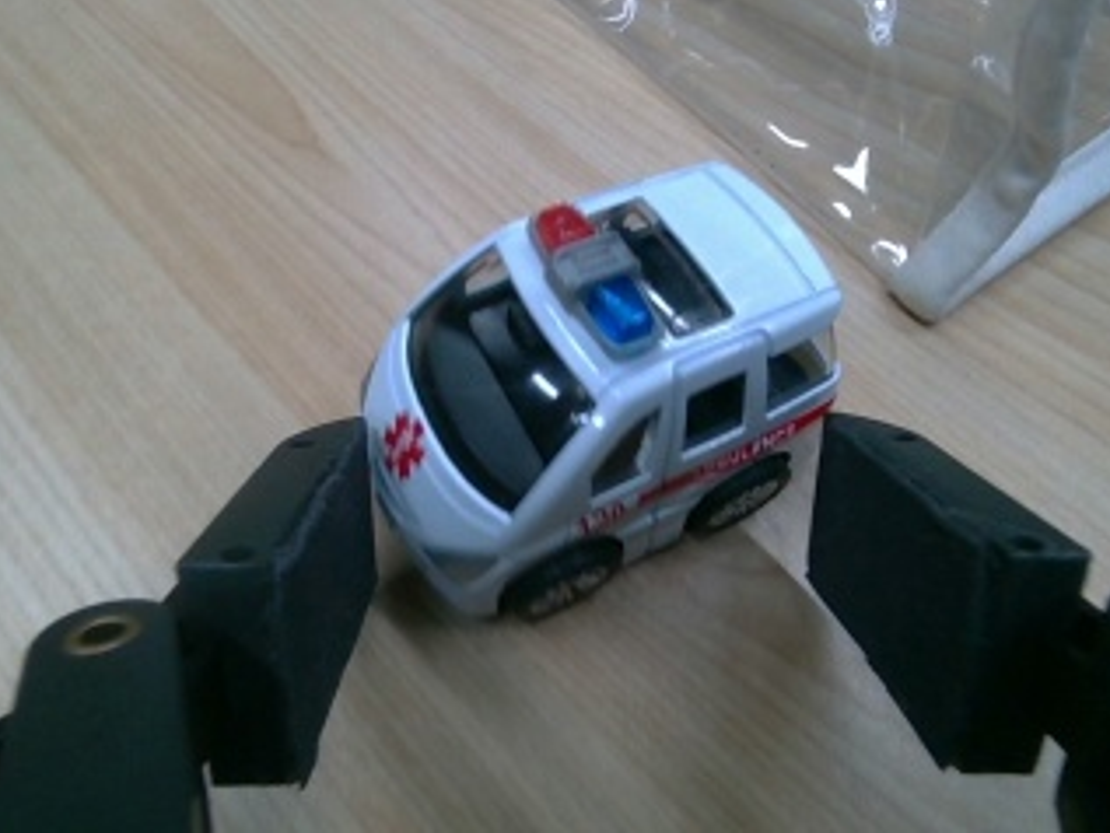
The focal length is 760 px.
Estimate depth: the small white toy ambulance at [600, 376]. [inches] about 3.3 inches
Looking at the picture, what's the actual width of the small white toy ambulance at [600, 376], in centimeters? about 5.9 centimeters
